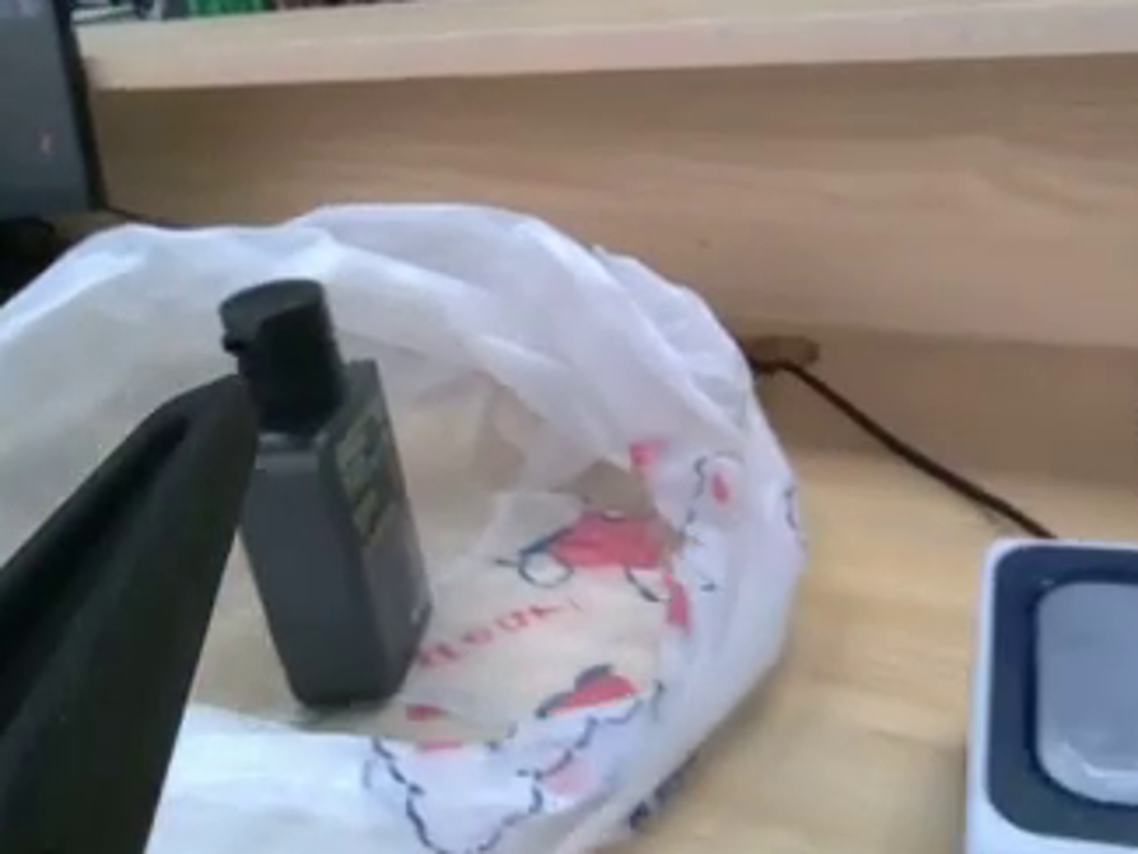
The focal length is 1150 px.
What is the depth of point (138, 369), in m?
0.427
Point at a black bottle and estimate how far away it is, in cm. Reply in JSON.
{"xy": [330, 540], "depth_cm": 35.4}
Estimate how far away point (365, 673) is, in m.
0.380
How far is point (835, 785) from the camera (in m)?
0.331
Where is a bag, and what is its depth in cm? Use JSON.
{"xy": [362, 827], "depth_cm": 30.5}
